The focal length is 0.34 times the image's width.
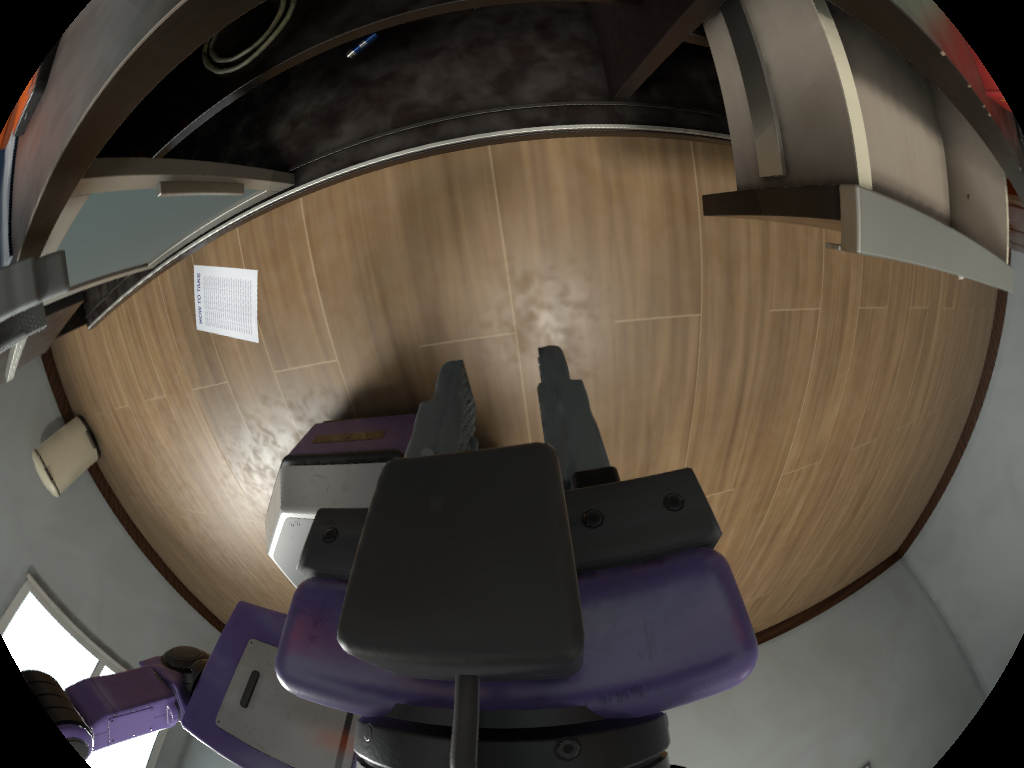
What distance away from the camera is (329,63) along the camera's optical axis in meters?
0.28

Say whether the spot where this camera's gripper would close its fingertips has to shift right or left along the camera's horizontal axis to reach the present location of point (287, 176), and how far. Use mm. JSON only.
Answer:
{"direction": "left", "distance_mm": 301}

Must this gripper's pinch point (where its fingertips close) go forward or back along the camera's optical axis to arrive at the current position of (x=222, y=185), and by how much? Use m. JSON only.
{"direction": "forward", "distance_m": 0.075}

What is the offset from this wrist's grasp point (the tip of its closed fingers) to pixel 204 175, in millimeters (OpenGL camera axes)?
(-301, 204, -37)

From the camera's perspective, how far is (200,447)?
2.232ft

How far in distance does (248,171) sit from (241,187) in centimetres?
2.0

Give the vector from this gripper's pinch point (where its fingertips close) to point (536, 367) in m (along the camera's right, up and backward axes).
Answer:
(0.044, 0.025, -0.420)

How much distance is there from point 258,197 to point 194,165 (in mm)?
179

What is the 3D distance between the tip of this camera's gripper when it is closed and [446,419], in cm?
4.8

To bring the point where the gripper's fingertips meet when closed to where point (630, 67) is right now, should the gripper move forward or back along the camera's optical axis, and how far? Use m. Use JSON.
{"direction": "forward", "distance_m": 0.075}

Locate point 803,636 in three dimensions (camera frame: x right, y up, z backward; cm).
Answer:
(165.9, -143.7, -105.5)

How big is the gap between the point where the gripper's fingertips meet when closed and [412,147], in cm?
37.3

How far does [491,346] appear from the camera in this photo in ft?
1.85

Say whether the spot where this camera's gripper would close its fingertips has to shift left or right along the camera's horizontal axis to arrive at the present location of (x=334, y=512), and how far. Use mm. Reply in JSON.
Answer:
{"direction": "left", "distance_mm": 42}

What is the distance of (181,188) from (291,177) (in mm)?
194

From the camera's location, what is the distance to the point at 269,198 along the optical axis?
363 mm

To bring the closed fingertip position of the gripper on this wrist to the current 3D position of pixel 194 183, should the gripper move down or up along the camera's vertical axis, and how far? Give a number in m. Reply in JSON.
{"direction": "up", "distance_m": 0.196}

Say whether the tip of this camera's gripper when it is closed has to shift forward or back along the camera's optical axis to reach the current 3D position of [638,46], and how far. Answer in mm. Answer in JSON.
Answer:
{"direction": "forward", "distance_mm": 41}

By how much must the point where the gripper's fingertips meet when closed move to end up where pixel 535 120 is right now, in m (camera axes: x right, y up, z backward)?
(0.032, 0.322, -0.178)

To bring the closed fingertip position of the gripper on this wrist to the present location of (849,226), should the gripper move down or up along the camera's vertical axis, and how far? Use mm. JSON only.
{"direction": "up", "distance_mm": 69}
